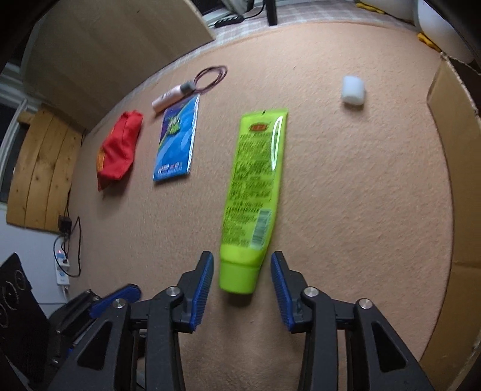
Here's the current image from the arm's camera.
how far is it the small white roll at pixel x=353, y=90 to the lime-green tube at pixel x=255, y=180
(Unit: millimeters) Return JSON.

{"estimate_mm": 118}

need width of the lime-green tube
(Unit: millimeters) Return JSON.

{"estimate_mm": 39}

